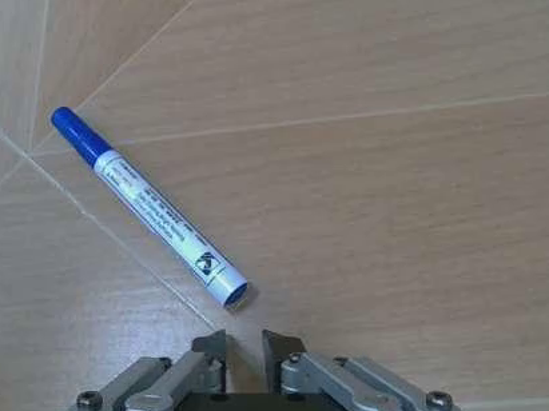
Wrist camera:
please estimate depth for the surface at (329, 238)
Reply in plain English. The surface at (329, 238) appears at a camera distance of 0.253 m.
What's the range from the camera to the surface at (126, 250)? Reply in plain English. Relative to the camera, the surface at (126, 250) sits at a depth of 0.255 m.
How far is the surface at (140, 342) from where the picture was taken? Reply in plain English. Looking through the camera, the surface at (140, 342) is about 0.237 m away.
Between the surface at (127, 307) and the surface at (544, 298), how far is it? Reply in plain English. The vector from the surface at (544, 298) to the surface at (127, 307) has a length of 0.188 m.
